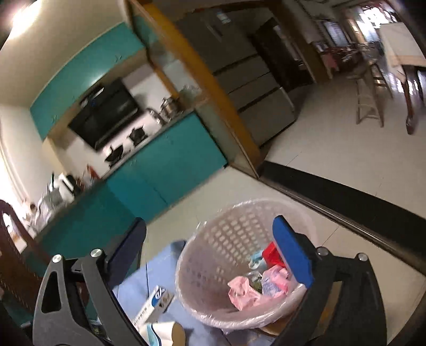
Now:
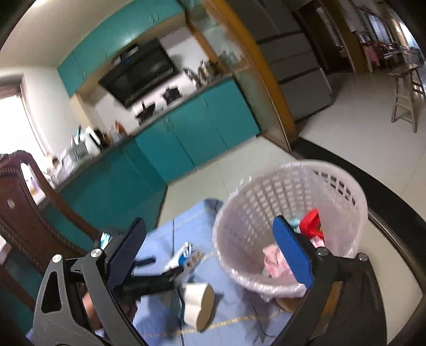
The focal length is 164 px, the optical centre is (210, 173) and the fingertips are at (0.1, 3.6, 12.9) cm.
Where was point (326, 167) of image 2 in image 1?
[278, 201]
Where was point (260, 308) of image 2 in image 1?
[233, 337]
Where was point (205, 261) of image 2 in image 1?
[173, 303]
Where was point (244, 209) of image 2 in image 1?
[204, 250]
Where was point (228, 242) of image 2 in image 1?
[190, 284]
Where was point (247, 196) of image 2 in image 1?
[205, 238]
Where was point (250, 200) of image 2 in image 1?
[209, 241]
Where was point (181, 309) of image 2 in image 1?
[158, 344]
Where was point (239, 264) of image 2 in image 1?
[202, 303]
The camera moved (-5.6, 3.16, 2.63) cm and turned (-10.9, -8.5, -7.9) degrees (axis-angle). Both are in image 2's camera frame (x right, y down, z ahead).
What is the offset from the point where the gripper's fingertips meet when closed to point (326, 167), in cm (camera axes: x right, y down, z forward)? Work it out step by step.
In image 1: (278, 201)
Lens distortion: too large to triangulate
Depth by eye ~ 26.4 cm
Right of the camera ~ 22.9 cm
Down from the camera ~ -1.1 cm
Offset = (right, down, depth) - fingertips = (22.9, -1.1, 26.4) - (0.1, 3.6, 12.9) = (22.8, -4.7, 13.5) cm
Between the fingers? no
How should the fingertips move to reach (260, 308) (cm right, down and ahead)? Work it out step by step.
In image 1: (233, 337)
Lens distortion: too large to triangulate
Depth by eye ~ 19.0 cm
Right of the camera ~ 8.1 cm
Down from the camera ~ 21.9 cm
Offset = (right, down, depth) - fingertips = (8.1, 21.9, 19.0) - (0.1, 3.6, 12.9) = (8.0, 18.3, 6.1) cm
Between the fingers? no
